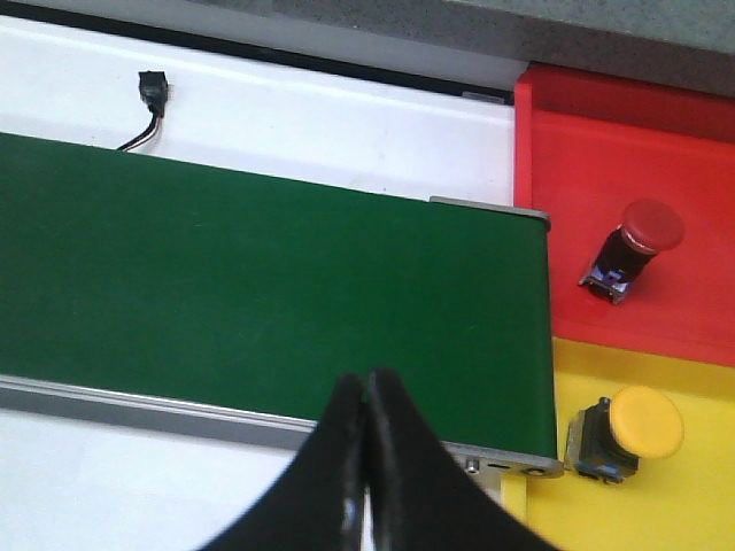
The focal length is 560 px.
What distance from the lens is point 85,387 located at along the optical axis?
0.282 metres

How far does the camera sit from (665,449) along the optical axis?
286mm

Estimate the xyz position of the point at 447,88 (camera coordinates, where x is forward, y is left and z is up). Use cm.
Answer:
(51.0, -7.5, 15.6)

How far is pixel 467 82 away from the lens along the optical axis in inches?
19.90

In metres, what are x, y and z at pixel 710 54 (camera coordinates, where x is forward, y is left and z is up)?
(0.426, -0.259, 0.155)

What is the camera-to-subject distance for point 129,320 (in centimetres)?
30.1

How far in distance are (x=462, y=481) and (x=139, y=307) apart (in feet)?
0.874

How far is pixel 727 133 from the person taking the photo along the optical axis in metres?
0.497

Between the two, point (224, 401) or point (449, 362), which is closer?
point (224, 401)

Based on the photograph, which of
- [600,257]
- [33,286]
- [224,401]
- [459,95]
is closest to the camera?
[224,401]

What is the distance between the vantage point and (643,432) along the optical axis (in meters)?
0.289

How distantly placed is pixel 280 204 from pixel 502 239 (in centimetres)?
13.8

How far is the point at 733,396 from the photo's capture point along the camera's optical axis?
38.0cm

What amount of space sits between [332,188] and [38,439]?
8.92 inches

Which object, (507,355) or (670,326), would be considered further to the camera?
(670,326)

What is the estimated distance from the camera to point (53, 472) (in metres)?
0.323

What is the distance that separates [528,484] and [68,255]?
0.982 feet

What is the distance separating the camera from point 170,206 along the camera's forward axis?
1.108 ft

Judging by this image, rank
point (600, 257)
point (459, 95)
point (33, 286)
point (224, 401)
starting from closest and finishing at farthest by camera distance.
1. point (224, 401)
2. point (33, 286)
3. point (600, 257)
4. point (459, 95)

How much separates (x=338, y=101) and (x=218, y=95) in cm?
10.1

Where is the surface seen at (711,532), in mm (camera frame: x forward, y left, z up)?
(338, -207, -161)

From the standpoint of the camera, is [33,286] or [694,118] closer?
[33,286]

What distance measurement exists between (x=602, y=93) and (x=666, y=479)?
305 mm
